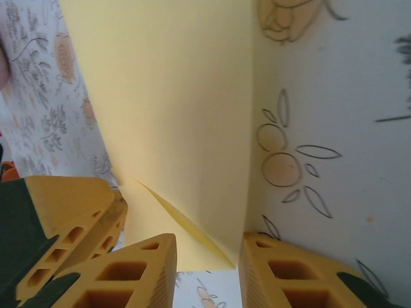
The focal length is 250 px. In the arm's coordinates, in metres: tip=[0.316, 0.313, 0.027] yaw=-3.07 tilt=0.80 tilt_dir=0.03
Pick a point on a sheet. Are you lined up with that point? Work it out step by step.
Sheet: pixel (174, 109)
Going straight down, the gripper lands at: (226, 232)
Gap right in the picture ≈ -0.028 m
Gap up in the picture ≈ 0.045 m
Picture right, in the arm's axes = (cos(yaw), sin(yaw)) = (cos(-3.07), sin(-3.07)) = (-0.997, -0.072)
Picture up, in the arm's axes = (-sin(yaw), cos(yaw)) = (0.072, -0.997)
Move = gap right · picture right + gap up · picture up = -0.028 · (-0.997, -0.072) + 0.045 · (0.072, -0.997) = (0.031, -0.043) m
New position = tip + move = (0.316, 0.313) + (0.031, -0.043) = (0.347, 0.270) m
Length of the move = √(0.031² + (-0.043)²) = 0.053 m
Lined up (within 0.02 m)? 0.053 ≥ 0.02, so no
